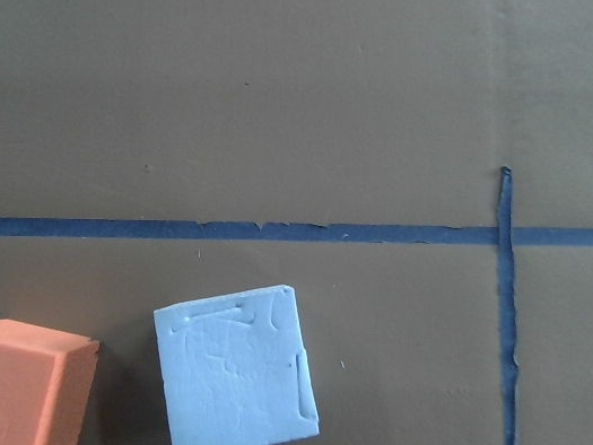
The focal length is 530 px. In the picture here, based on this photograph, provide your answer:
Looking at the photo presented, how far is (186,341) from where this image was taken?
0.213 m

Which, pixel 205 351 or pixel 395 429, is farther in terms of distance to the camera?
pixel 395 429

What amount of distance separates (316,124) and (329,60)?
3.7 cm

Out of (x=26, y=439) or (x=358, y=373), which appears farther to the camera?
(x=358, y=373)

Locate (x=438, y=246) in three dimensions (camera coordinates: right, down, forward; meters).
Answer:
(0.076, 0.013, 0.285)

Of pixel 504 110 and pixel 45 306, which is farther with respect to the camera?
pixel 504 110

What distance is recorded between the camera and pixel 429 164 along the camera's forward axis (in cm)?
29.0

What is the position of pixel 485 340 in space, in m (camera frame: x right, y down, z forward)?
(0.100, 0.063, 0.282)

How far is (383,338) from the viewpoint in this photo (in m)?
0.278

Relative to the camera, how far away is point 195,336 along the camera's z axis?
0.214 metres

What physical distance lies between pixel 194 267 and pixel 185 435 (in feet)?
0.298

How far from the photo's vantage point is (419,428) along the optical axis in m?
0.275

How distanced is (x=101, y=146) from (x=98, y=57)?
0.049 m

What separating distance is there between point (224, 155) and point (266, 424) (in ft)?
0.458

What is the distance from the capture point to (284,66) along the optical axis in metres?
0.289

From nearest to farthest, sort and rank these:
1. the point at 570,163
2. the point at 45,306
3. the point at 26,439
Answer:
the point at 26,439, the point at 45,306, the point at 570,163

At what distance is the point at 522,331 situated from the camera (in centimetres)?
28.4

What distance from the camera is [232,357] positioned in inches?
8.42

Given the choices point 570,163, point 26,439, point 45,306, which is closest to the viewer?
point 26,439

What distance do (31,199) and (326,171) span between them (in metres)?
0.157

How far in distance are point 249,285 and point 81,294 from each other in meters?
0.086

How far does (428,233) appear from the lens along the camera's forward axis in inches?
11.25

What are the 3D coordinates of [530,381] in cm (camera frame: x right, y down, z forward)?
(12.4, 8.4, 28.2)
